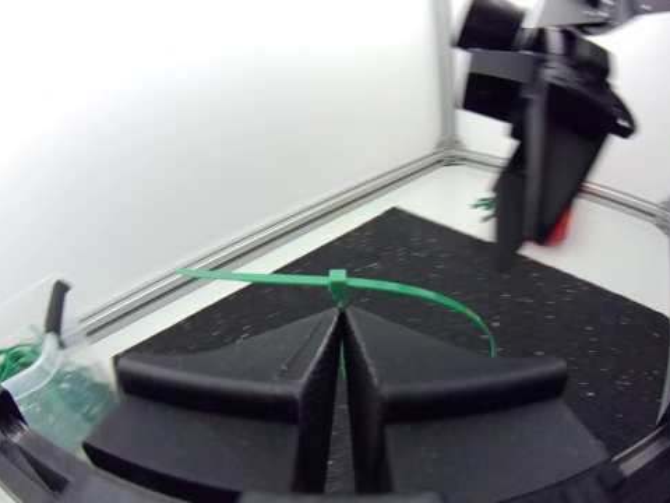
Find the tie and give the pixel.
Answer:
(395, 291)

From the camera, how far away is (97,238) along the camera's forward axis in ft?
1.394

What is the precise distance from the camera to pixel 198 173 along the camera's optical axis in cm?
50.9

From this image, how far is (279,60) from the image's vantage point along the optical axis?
51.1 cm

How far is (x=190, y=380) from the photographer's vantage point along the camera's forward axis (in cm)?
4.0

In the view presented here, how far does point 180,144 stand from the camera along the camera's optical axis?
1.533ft

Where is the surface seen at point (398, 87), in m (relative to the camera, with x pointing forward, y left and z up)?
(0.715, -0.161, 0.414)

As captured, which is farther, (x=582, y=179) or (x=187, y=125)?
(x=187, y=125)

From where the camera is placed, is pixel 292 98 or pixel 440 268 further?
pixel 292 98

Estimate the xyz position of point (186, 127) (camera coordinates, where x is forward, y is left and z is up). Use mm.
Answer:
(462, 252, 203)

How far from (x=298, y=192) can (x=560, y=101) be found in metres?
0.565

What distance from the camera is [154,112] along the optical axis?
41.6 cm

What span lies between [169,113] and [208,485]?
54.3cm

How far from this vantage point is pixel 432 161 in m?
0.849

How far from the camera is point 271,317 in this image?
430mm

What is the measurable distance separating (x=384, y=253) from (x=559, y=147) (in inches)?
15.40

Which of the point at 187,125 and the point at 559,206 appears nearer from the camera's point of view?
the point at 559,206

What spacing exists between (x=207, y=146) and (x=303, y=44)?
10.90 inches
